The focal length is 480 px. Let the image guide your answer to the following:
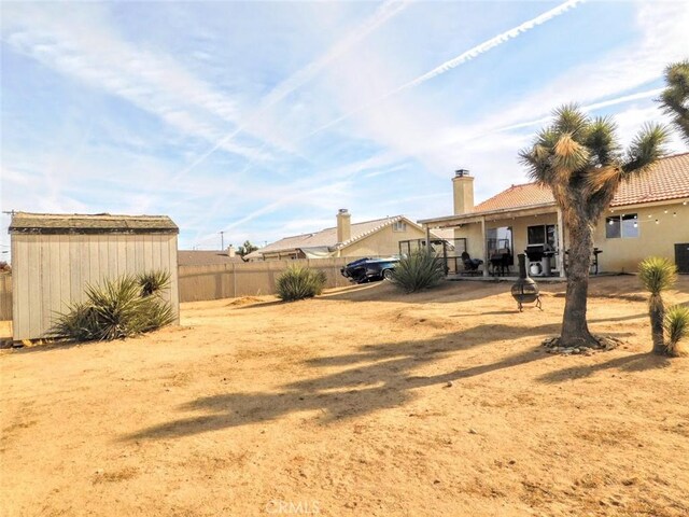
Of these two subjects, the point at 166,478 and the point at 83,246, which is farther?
the point at 83,246

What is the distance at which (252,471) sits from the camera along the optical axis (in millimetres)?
3635

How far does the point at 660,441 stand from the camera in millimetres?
3900

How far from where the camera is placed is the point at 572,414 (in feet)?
15.0

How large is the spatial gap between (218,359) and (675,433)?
6114 mm

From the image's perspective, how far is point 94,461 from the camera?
3949 millimetres

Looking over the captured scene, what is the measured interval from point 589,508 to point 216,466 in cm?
261

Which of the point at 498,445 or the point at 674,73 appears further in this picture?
the point at 674,73

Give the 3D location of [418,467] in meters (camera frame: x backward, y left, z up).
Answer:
(-3.60, -0.55, -1.57)

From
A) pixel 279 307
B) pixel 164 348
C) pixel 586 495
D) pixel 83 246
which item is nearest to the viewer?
pixel 586 495

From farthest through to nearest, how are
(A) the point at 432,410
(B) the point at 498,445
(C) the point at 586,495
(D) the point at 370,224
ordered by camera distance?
(D) the point at 370,224 > (A) the point at 432,410 > (B) the point at 498,445 > (C) the point at 586,495

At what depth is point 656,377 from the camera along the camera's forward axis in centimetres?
557

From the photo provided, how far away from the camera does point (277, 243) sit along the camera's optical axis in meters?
51.8

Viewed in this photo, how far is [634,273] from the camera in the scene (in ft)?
53.2

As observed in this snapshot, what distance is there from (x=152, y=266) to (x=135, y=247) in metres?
0.60

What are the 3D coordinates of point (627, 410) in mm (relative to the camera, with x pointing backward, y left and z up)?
(-4598, -2697, -1454)

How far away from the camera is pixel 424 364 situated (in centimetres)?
684

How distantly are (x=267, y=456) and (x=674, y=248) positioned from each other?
16.2m

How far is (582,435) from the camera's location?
4.08m

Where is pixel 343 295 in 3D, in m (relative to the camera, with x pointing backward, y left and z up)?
(-18.97, 0.02, -1.46)

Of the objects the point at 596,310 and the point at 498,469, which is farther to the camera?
the point at 596,310

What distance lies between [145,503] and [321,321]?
8.88 meters

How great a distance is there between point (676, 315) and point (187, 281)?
20654 mm
